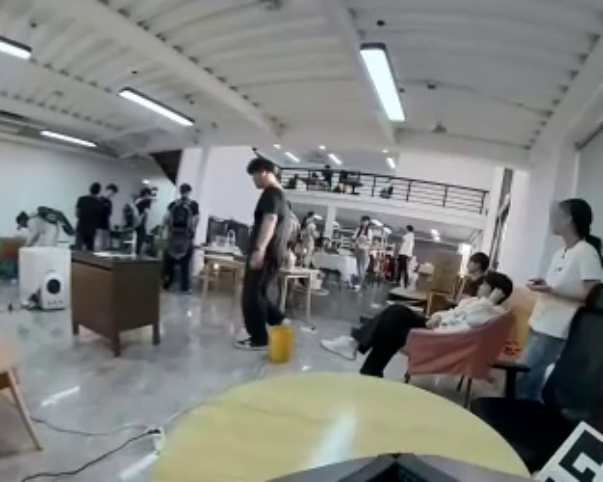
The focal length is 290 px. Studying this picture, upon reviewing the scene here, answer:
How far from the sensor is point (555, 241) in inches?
83.66

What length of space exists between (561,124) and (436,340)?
2486 millimetres

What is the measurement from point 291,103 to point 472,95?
2.278m

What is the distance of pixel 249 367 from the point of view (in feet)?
7.444

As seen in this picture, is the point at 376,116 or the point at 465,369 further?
the point at 376,116

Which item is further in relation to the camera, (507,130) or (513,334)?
(507,130)

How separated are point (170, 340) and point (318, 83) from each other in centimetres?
308.5

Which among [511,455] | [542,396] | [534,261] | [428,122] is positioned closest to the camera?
[511,455]

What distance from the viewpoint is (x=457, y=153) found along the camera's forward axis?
3532 millimetres

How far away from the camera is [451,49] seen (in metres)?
2.113

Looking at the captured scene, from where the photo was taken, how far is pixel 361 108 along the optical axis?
367.2 centimetres

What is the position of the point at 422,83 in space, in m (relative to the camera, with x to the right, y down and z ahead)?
(1.116, -1.650, 2.729)

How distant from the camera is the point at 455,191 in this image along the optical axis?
14.225 ft

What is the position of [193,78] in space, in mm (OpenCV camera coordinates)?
(-1270, -1849, 3321)

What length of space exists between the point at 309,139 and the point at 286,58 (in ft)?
5.456

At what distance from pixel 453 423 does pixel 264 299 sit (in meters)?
2.370

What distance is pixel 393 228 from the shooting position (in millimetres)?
4736

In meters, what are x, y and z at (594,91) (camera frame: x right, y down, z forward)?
(2.043, -1.319, 1.467)

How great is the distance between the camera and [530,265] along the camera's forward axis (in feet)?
8.118

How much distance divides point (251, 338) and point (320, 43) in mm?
2802

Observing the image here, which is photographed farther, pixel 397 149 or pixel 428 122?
pixel 397 149

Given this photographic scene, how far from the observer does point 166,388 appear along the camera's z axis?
1.816 meters

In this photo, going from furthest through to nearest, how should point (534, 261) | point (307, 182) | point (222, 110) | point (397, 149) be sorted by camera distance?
point (307, 182)
point (222, 110)
point (397, 149)
point (534, 261)
